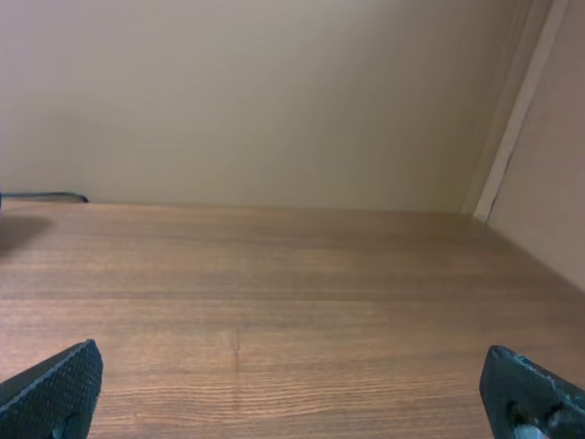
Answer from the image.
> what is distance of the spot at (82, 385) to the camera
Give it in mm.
About 86 mm.
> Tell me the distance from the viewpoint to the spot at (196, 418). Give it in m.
About 0.287 m.
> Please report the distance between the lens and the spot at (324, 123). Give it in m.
About 0.612 m.
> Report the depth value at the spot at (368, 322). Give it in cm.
About 41.5 cm.
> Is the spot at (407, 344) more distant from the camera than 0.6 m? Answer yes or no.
No.
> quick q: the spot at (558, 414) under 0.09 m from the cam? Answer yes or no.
Yes.
